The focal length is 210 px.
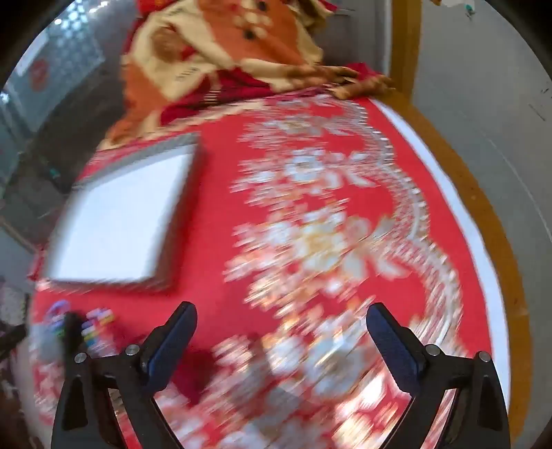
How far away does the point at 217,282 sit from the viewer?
0.198m

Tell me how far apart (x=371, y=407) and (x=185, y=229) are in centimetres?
26.1

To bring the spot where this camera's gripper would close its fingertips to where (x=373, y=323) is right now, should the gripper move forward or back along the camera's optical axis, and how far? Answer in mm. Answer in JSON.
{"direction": "back", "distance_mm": 29}

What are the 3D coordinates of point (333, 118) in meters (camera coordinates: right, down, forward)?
(0.092, -0.213, 0.304)

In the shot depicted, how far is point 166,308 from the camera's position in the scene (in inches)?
7.54

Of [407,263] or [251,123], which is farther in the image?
[251,123]

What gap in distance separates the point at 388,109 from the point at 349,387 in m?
0.437

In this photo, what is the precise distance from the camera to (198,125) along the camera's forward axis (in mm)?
359

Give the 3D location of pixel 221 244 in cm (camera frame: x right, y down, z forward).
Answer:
(-6.0, 0.0, 21.8)

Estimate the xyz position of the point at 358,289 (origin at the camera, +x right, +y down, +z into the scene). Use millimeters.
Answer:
(70, 39, 174)

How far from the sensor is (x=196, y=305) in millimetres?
190

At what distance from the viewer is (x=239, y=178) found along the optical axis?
0.856 feet

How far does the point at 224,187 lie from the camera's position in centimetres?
25.8

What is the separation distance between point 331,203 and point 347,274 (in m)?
0.082

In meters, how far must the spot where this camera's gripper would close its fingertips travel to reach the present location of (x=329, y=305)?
0.062

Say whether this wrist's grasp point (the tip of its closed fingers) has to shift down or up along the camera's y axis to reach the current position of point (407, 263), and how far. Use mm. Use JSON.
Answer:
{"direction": "up", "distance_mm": 19}

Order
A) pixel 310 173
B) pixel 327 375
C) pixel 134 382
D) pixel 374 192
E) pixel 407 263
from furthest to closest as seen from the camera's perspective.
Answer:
pixel 310 173 → pixel 374 192 → pixel 407 263 → pixel 327 375 → pixel 134 382

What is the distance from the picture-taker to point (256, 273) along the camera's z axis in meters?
0.197

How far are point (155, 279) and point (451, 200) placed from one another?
34.3 centimetres

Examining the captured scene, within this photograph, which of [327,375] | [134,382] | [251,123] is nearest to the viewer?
[134,382]

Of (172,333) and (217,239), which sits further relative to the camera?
(217,239)

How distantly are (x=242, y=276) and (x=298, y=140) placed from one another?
212 millimetres

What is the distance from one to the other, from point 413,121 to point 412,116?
0.023 meters

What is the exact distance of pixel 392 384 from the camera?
0.130 metres

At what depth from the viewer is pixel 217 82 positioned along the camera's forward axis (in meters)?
0.387

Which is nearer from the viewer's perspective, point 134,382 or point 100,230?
point 134,382

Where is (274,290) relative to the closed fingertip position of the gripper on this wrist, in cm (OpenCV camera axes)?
(-0.5, 0.4, 5.7)
